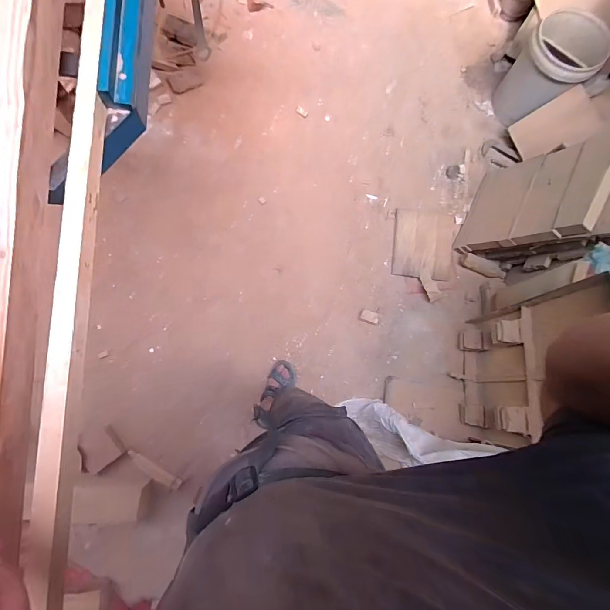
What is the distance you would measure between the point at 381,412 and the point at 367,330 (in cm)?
35.4

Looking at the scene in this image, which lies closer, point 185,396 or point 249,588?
point 249,588

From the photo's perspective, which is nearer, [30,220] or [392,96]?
[30,220]

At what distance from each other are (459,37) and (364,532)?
7.295 ft

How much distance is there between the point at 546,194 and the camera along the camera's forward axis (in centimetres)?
121.1

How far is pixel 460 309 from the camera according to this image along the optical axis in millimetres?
1466

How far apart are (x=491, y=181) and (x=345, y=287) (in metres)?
0.802

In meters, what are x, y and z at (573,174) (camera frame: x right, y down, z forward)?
(0.916, -0.446, 1.148)

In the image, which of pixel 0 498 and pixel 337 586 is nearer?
pixel 337 586

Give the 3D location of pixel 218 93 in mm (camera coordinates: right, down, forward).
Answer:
(-408, -995, 1577)

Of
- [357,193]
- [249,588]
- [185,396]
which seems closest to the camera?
[249,588]

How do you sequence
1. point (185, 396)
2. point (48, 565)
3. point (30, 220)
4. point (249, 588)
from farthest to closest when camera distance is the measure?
point (185, 396) → point (30, 220) → point (48, 565) → point (249, 588)

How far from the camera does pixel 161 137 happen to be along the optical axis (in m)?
1.468

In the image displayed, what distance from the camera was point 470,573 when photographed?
0.211m

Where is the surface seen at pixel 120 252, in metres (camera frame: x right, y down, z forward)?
(-0.775, -0.219, 1.411)

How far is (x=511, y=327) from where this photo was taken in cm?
116.9

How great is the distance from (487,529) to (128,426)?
1.415m

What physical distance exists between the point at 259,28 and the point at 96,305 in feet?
4.977

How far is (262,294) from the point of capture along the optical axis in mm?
1478

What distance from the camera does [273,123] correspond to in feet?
5.214

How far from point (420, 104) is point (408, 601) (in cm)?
194.0

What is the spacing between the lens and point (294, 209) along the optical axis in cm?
153.6

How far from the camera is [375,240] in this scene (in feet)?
5.128
